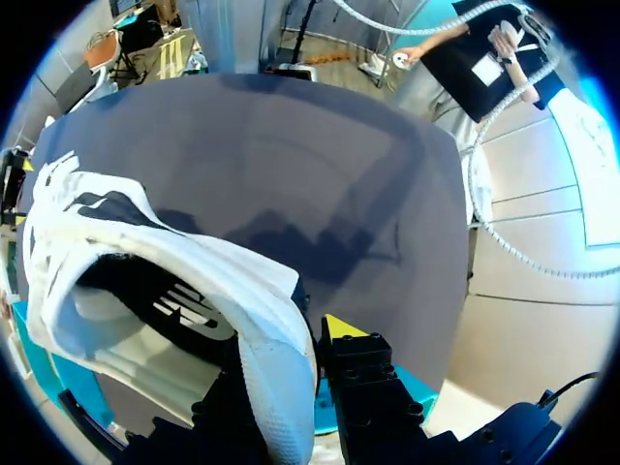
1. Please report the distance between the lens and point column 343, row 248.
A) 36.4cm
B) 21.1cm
A
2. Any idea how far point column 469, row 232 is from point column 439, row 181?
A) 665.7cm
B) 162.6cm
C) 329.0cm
B
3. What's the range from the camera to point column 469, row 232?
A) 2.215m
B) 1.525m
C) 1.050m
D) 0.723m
B
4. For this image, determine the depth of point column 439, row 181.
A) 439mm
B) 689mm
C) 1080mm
A
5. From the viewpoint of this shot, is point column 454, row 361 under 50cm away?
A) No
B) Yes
A
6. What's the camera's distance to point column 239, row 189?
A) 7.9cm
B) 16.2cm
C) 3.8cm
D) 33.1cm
D
